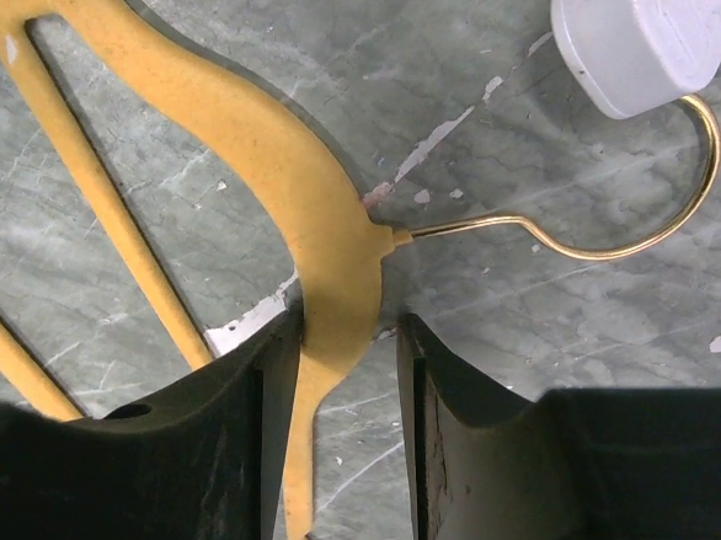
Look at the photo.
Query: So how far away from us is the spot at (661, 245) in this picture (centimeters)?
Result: Depth: 13.2 cm.
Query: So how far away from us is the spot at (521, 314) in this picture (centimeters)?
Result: Depth: 14.8 cm.
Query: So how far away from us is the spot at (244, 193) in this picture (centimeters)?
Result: Depth: 12.7 cm.
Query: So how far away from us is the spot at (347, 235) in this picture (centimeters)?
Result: Depth: 13.2 cm.
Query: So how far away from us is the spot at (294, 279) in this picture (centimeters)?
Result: Depth: 14.3 cm.
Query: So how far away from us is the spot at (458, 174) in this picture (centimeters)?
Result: Depth: 12.2 cm.
